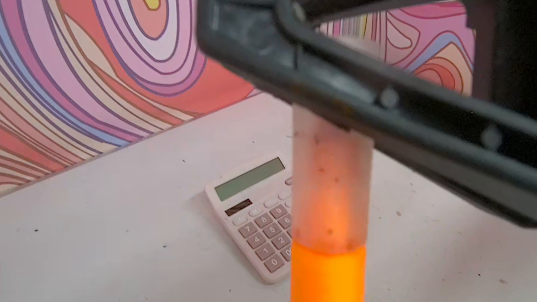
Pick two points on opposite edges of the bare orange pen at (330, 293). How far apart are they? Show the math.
True span: about 1.5 cm
Edge pixels: (291, 293), (363, 294)
Span in pixels = sqrt((363 - 291)^2 + (294 - 293)^2) = 72 px
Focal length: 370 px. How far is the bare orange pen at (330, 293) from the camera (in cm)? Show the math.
Depth = focal length * true span / span in pixels = 370 * 1.5 / 72 = 7.7 cm
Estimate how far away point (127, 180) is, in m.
0.519
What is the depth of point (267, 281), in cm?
38.5
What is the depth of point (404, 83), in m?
0.057
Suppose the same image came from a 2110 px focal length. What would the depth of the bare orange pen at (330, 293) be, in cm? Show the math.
Depth = focal length * true span / span in pixels = 2110 * 1.5 / 72 = 44.0 cm
